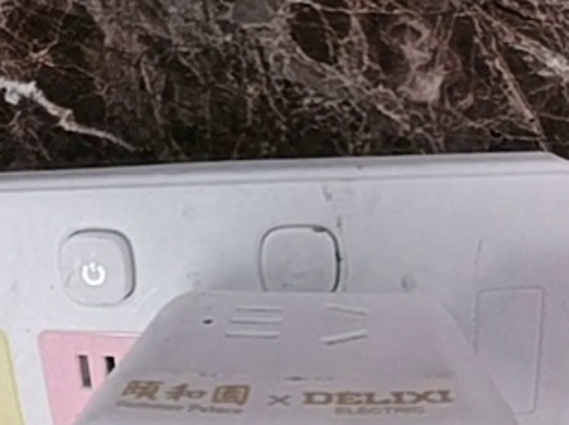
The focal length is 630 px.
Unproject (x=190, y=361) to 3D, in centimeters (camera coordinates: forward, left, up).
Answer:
(8.2, 1.2, -2.0)

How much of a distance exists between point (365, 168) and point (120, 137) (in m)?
0.066

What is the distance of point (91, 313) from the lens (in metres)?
0.129

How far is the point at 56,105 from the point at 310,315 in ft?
0.301

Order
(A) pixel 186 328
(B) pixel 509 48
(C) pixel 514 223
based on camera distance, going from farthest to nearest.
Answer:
1. (B) pixel 509 48
2. (C) pixel 514 223
3. (A) pixel 186 328

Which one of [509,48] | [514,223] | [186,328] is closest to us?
[186,328]

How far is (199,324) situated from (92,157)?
0.074 m

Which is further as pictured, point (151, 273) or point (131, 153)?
point (131, 153)

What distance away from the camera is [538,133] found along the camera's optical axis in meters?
0.144

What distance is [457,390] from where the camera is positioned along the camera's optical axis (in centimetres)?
7.3

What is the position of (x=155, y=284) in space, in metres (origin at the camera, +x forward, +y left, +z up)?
(0.127, 0.026, -0.015)

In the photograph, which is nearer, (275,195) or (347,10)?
(275,195)

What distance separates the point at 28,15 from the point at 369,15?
0.286ft

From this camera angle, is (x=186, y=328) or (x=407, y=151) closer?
(x=186, y=328)

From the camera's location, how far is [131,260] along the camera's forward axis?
126 millimetres

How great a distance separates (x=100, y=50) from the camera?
15.0 cm

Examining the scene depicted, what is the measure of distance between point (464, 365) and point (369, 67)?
0.277 ft

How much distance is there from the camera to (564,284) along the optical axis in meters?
0.120

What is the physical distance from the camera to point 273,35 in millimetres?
146

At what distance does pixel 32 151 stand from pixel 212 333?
0.091 metres

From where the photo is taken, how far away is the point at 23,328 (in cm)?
13.2

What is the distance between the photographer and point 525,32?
0.460ft

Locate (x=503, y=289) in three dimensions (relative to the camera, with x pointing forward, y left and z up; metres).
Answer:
(0.121, -0.044, -0.016)
